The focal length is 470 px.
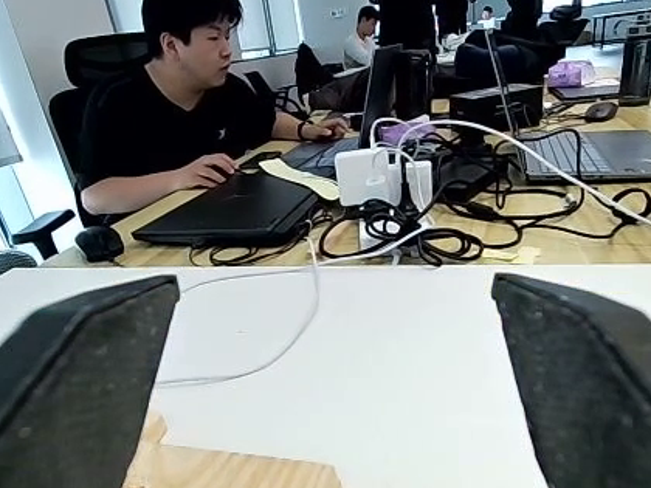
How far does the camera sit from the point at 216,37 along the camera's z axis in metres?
1.088

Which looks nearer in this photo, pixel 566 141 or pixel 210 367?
pixel 210 367

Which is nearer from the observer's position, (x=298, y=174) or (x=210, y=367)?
(x=210, y=367)

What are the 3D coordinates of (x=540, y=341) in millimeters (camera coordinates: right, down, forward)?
(37, 17, 80)

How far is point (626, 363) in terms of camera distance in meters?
0.060

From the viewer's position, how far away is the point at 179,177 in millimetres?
1025

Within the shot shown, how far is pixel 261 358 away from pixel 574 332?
1.177ft

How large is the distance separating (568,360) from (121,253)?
719mm

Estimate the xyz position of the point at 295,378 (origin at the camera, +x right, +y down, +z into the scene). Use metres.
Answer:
(-0.024, 0.108, 0.375)

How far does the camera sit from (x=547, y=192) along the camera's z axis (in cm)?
69.4

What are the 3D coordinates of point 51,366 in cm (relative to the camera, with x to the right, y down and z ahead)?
(-3.6, 1.6, 6.3)

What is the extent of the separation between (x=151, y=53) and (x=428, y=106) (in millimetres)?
661

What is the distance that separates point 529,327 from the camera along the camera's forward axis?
0.084 metres

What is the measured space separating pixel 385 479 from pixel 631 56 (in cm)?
133.4

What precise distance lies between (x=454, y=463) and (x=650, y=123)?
1049 mm

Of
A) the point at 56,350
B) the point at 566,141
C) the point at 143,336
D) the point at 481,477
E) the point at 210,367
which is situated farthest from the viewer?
the point at 566,141

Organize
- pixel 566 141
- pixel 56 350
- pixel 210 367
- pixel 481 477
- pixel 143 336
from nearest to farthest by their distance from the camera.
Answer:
pixel 56 350, pixel 143 336, pixel 481 477, pixel 210 367, pixel 566 141

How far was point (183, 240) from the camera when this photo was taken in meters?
0.699

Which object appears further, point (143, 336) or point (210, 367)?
point (210, 367)

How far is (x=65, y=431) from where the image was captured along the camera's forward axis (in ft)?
0.212

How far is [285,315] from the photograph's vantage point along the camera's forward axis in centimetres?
46.7

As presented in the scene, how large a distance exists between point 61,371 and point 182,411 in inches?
12.69

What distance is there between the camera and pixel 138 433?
8.4 cm
